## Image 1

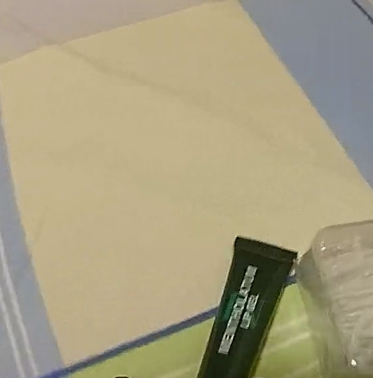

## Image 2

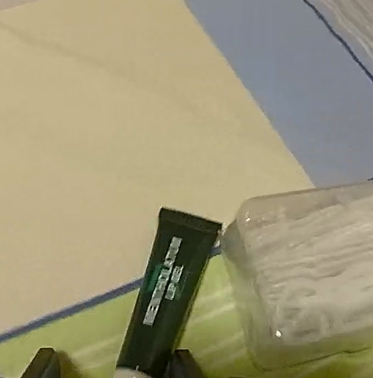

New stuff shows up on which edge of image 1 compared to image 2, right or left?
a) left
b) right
a
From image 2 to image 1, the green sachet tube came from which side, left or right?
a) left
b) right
a
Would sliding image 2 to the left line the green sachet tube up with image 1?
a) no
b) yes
a
